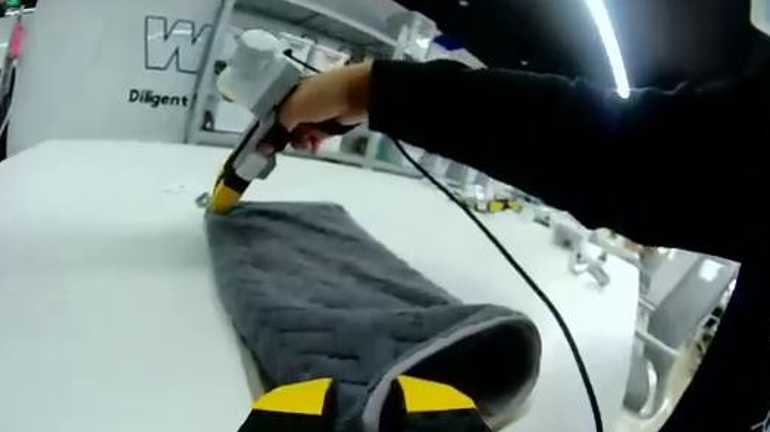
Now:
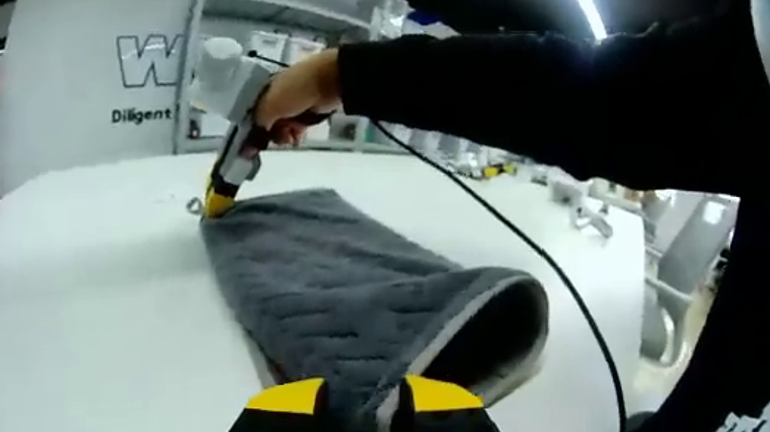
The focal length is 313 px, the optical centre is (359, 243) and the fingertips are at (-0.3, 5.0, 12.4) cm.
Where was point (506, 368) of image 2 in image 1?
[494, 406]
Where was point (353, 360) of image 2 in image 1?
[350, 384]
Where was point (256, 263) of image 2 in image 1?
[259, 270]
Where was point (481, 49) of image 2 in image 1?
[513, 85]
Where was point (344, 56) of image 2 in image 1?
[376, 70]
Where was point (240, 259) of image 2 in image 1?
[243, 263]
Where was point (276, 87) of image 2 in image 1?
[305, 90]
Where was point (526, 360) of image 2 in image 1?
[514, 401]
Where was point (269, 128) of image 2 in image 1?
[290, 130]
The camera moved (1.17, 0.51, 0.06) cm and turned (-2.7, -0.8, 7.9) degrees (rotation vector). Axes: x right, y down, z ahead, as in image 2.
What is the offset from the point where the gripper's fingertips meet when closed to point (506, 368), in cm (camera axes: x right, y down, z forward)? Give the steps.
Same point in image 1: (494, 406)
Lens distortion: too large to triangulate
Depth by eye ≈ 17.0 cm
Right of the camera ≈ 9.2 cm
Down from the camera ≈ 7.9 cm
Offset = (right, down, depth) − fingertips = (9.2, 7.9, 17.0) − (-0.3, 5.0, 12.4) = (9.5, 2.9, 4.6) cm
If I closed now, would that point be between the fingertips? no
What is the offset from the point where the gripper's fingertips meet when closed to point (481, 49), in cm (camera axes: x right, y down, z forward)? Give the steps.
Same point in image 1: (513, 85)
Lens distortion: large, but it mostly cancels out here
With the camera's turn undone = (513, 85) rotated by (2.7, 0.8, -7.9) degrees = (498, 44)
Shift in x = 498 − 481 = 17 px
Pixels from centre = 498 − 359 = 139 px
Depth = (focal length × move right − pixels from centre × move ahead) ÷ shift = (313 × 1.17 − 139 × 0.06) ÷ 17 = (366.21 − 8.34) ÷ 17 = 357.87 ÷ 17 = 21.1 cm
Right of the camera ≈ 10.2 cm
Down from the camera ≈ -16.3 cm
Offset = (right, down, depth) − fingertips = (10.2, -16.3, 21.1) − (-0.3, 5.0, 12.4) = (10.5, -21.3, 8.7) cm
If I closed now, would that point be between the fingertips? no
